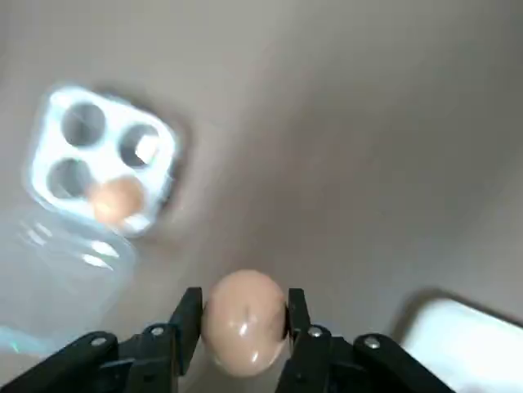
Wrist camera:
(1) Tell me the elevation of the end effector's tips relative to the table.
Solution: The drop is 6.1 in.
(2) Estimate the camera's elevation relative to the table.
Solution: The camera is at 11.8 in.
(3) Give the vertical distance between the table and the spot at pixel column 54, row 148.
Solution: It's 1.0 in up.
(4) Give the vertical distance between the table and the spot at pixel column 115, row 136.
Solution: Its height is 0.9 in.
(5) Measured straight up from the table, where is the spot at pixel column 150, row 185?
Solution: It's 1.1 in up.
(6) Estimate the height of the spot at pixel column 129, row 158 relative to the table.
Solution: It's 0.7 in up.
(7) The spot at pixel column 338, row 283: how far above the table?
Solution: Its height is 0.0 in.
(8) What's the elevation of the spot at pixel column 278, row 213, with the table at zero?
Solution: It's 0.0 in up.
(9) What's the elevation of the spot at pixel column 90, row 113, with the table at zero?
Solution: Its height is 0.7 in.
